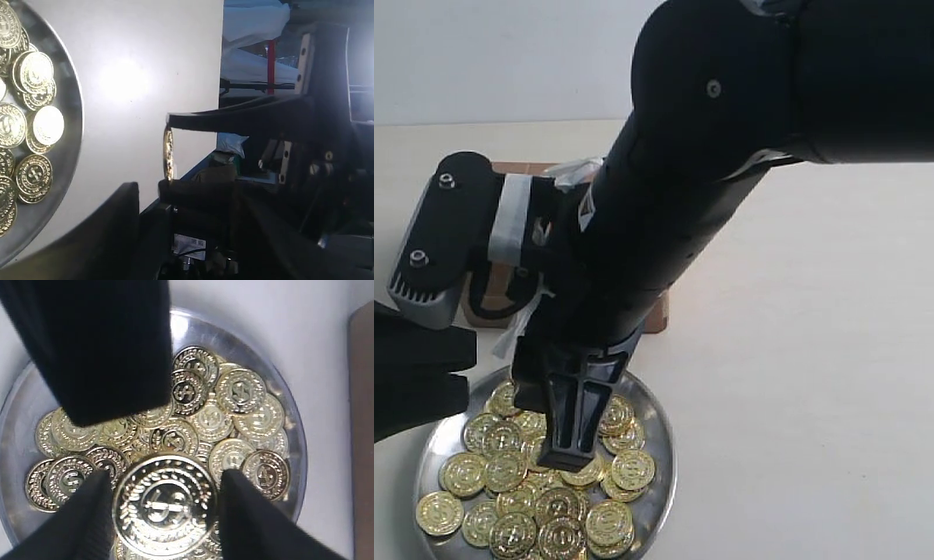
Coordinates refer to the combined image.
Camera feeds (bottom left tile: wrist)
**Question:** lateral delta fingertips to the plate located at <8, 453>
Answer in cm.
**Answer:** 9.8 cm left

**Question:** Measured only along the gripper's pointing direction, how far away from the fingertips is the plate located at <8, 453> in cm?
**Answer:** Roughly 11.9 cm

